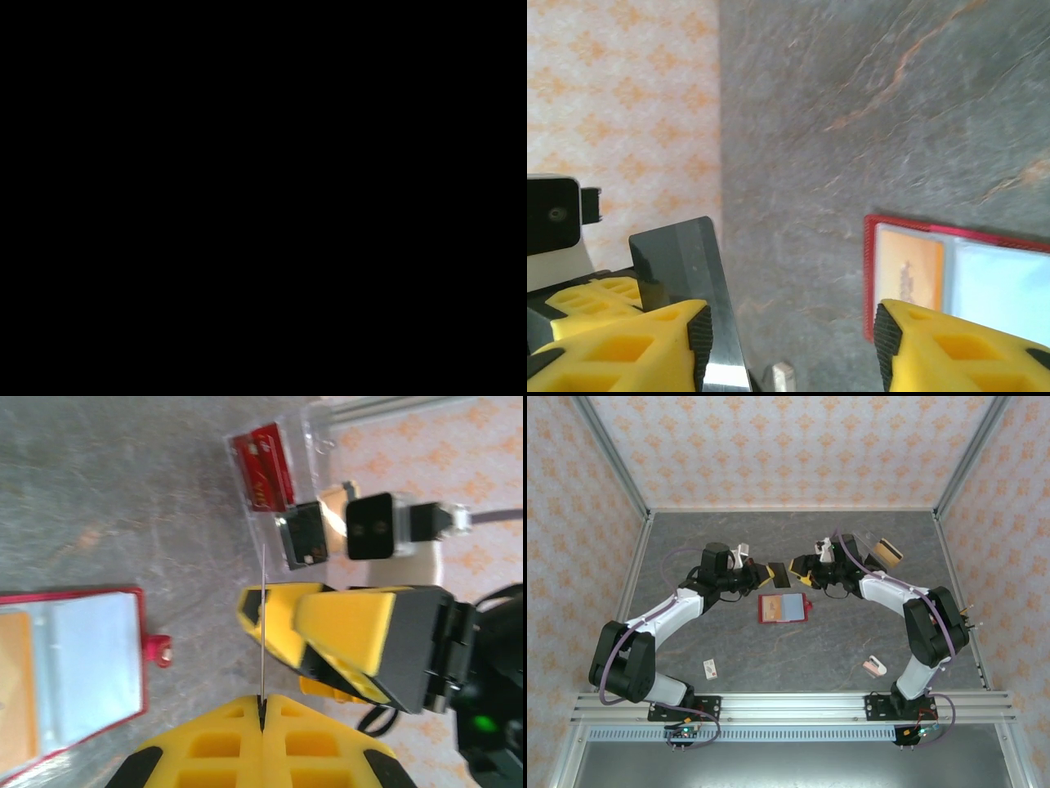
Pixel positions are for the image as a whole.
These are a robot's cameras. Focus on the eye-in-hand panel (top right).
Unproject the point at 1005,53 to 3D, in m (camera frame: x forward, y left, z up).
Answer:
(0.164, -0.111, 0.073)

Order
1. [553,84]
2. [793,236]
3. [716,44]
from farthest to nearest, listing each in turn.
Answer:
[716,44] → [553,84] → [793,236]

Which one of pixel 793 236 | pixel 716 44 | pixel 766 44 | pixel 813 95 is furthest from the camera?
pixel 716 44

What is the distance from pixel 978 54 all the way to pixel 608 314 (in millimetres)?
226

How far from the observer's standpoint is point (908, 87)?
0.721 feet

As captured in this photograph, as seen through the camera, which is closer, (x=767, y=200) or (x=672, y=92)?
(x=767, y=200)

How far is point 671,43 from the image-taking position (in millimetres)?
609

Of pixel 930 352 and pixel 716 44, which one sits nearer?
pixel 930 352

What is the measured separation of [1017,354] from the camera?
61mm

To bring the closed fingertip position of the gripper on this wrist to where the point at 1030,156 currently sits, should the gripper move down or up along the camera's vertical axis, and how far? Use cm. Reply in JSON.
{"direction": "up", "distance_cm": 5.4}

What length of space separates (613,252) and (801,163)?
45.7 cm

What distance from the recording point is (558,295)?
155 millimetres

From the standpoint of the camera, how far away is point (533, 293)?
163mm

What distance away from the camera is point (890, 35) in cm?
23.1

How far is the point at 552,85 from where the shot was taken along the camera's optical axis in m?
0.537

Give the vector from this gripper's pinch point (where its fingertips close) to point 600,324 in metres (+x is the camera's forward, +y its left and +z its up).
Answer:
(0.031, 0.076, -0.016)

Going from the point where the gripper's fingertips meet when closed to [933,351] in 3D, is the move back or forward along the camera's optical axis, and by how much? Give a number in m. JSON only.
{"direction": "back", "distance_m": 0.031}

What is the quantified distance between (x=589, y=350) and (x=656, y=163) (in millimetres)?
608

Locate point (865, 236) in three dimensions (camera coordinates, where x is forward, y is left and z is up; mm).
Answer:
(268, -61, -36)

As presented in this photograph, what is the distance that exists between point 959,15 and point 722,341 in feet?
0.693

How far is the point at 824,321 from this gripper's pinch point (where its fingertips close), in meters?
0.258

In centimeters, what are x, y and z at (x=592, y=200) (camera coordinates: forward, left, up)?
(19.6, 12.3, -0.4)

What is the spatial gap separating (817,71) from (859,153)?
0.105 m

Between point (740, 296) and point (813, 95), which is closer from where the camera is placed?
point (813, 95)

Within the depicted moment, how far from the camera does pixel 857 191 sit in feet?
0.898

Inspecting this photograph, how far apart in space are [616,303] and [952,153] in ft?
0.651

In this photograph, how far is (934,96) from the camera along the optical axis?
0.203 meters
